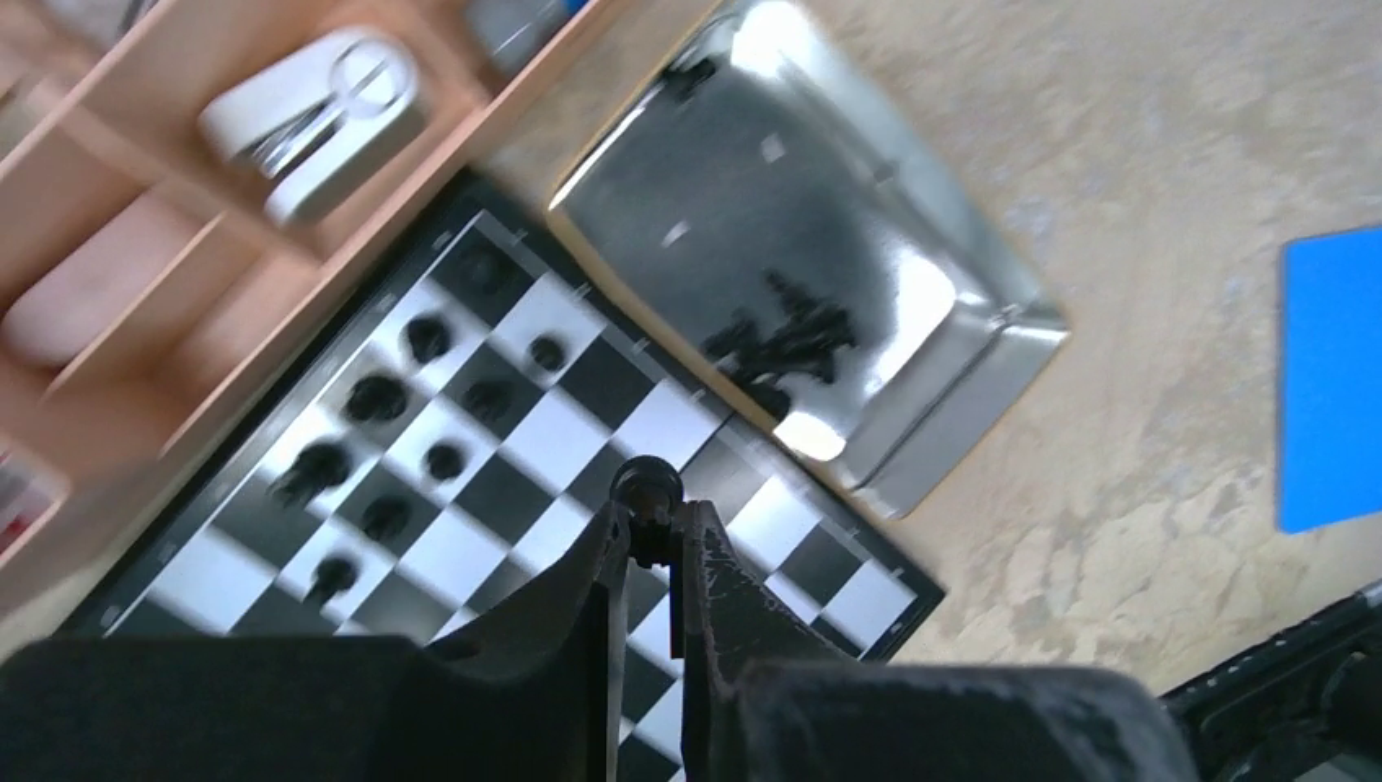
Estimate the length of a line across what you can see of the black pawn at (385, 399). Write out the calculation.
Physical span: about 2.0 cm
Opposite edges: (349, 399), (406, 399)
Span in the image = 406 - 349 = 57 px
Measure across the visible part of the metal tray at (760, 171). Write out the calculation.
Physical span: about 20.5 cm
Opposite edges: (652, 85), (990, 424)
Span in the image = sqrt((990 - 652)^2 + (424 - 85)^2) = 479 px
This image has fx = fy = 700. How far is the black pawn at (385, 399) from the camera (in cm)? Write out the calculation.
Depth = focal length * physical span / span in the image = 700 * 2.0 / 57 = 24.6 cm
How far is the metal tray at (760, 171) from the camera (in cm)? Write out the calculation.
Depth = focal length * physical span / span in the image = 700 * 20.5 / 479 = 30.0 cm
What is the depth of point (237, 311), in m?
0.257
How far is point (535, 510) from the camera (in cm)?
28.7
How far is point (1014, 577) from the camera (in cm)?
35.7
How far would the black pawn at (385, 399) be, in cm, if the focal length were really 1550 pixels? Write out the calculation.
Depth = focal length * physical span / span in the image = 1550 * 2.0 / 57 = 54.4 cm
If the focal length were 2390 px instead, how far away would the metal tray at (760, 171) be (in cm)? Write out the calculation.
Depth = focal length * physical span / span in the image = 2390 * 20.5 / 479 = 102.3 cm
